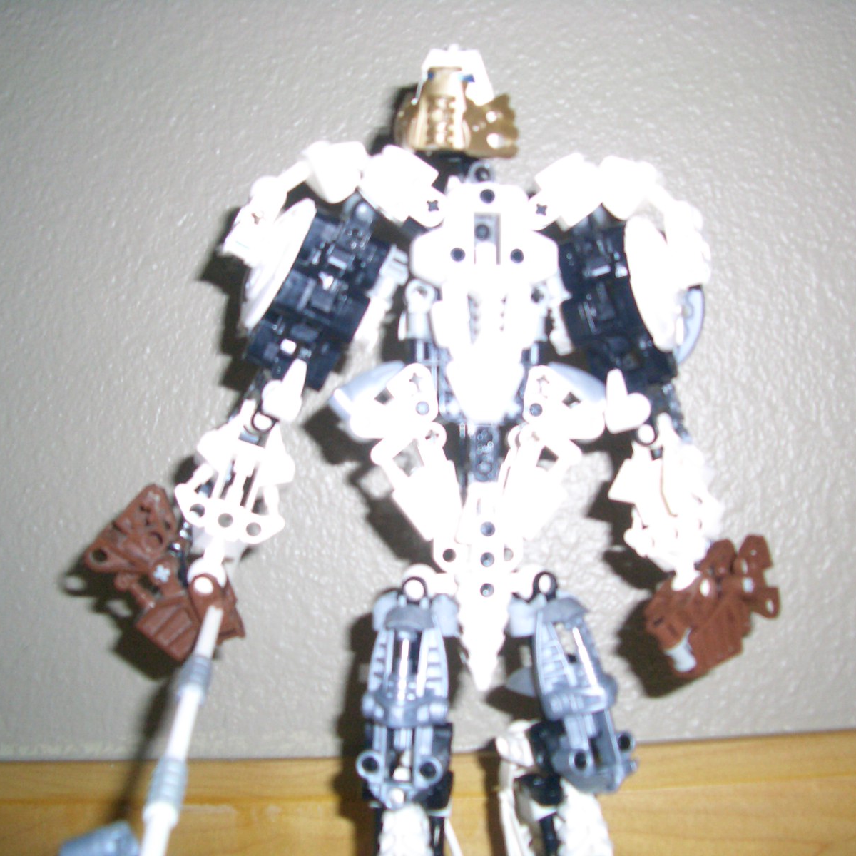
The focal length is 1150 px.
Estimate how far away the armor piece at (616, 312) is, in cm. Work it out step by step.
Opposite edges: (581, 221), (643, 393)
Actual size ≈ 5.1 cm
Apparent size = √((643 − 581)² + (393 − 221)²) = 183 px
Depth = focal length × actual size / apparent size = 1150 × 5.1 / 183 = 32.0 cm
